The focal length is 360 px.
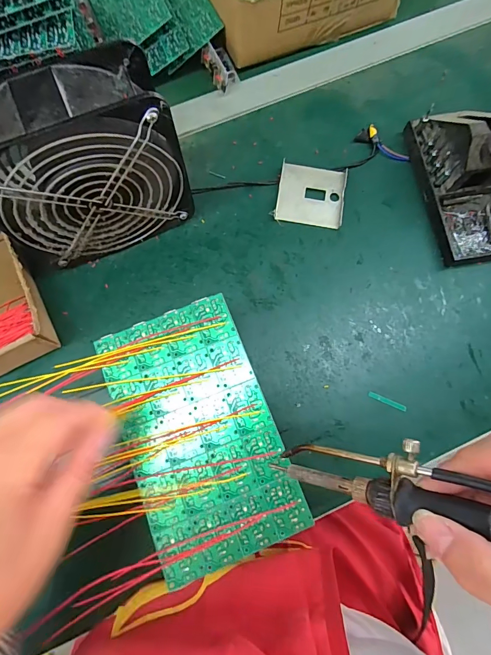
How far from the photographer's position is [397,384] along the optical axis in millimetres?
336

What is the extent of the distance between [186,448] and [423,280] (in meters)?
0.278

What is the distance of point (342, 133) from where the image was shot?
0.400 metres

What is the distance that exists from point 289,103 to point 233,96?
0.064 metres

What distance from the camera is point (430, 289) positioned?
0.358m

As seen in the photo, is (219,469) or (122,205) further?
(122,205)

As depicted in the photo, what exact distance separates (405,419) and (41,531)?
0.945 ft

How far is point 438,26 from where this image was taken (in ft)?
1.445

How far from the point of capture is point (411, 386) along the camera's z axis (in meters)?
0.336

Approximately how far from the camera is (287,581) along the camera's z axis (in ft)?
0.846

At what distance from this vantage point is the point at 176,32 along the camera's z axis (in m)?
0.407

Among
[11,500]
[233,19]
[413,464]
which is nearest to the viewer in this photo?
[11,500]

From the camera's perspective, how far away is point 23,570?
0.512ft

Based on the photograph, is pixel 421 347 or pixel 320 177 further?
pixel 320 177

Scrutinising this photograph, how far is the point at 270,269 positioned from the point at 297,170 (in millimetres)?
114

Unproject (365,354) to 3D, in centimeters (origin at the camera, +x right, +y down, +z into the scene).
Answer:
(11.4, 2.5, 34.1)

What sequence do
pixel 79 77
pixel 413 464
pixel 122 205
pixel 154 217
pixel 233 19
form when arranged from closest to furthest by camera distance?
pixel 413 464, pixel 79 77, pixel 122 205, pixel 154 217, pixel 233 19

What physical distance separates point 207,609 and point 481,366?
0.310m

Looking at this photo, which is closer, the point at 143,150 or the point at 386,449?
the point at 143,150

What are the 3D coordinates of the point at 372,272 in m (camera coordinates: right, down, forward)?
(0.127, -0.055, 0.361)

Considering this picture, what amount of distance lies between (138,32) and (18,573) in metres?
0.504

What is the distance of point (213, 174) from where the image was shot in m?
0.389

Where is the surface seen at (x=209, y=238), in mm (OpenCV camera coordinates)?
(-37, -91, 369)
